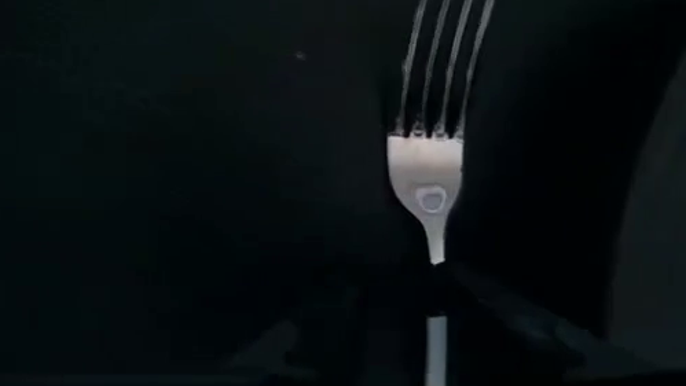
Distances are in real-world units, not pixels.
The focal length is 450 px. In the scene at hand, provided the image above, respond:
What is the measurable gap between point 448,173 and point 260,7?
0.059 meters

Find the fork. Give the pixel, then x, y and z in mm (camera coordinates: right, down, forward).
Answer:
[436,175], at (23, -4, 110)

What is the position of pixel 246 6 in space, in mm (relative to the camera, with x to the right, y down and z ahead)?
(-21, -41, 101)

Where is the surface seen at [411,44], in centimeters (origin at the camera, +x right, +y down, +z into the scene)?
(1.7, -3.6, 10.8)

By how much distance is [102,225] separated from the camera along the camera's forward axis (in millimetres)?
101

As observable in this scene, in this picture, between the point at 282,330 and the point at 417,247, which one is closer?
the point at 282,330

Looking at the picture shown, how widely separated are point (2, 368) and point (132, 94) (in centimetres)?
6.7

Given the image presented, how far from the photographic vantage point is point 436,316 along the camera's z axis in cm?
11.4

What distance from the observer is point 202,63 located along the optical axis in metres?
0.101

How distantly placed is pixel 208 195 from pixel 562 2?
0.334 feet

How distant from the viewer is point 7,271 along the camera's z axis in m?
0.099

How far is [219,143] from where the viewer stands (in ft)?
0.338

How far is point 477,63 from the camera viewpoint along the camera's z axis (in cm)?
11.0

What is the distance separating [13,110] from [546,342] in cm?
11.0

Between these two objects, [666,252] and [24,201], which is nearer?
[24,201]

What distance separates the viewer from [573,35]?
0.376 feet

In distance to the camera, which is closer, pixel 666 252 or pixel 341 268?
pixel 341 268

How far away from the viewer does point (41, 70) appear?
9.6 centimetres
